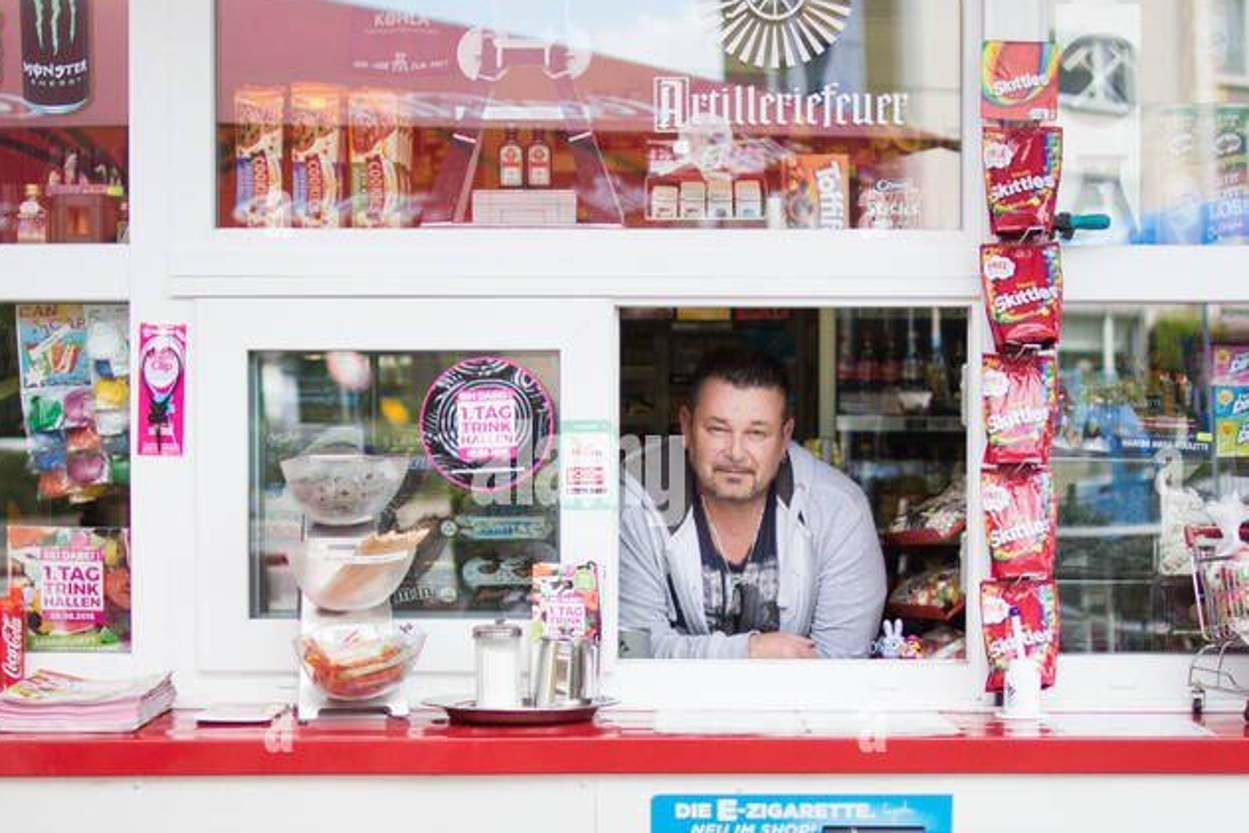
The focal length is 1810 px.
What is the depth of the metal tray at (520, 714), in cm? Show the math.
Opposite edges: (444, 715), (598, 714)
Physical size ~ 29.6 cm
Size in the image = sqrt((598 - 444)**2 + (715 - 714)**2) = 154 px
Distance = focal length * physical size / size in the image = 1810 * 29.6 / 154 = 347.9 cm
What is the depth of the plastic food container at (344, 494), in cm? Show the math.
Opposite edges: (281, 469), (408, 469)
Physical size ~ 26.5 cm
Size in the image = 408 - 281 = 127 px
Distance = focal length * physical size / size in the image = 1810 * 26.5 / 127 = 377.7 cm
